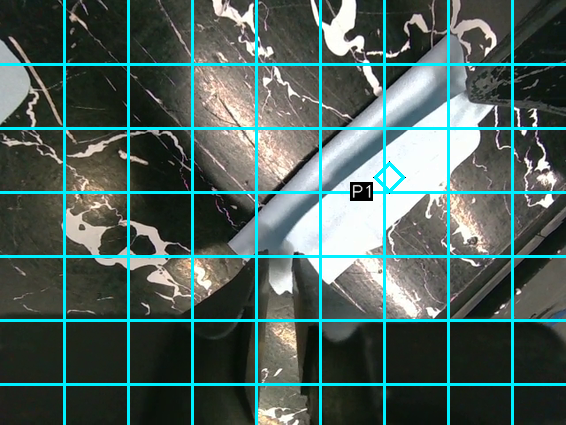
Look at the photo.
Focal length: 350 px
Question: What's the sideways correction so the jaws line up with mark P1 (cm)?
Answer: 5.4 cm to the right

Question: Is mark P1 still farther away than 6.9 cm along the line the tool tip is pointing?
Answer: Nope

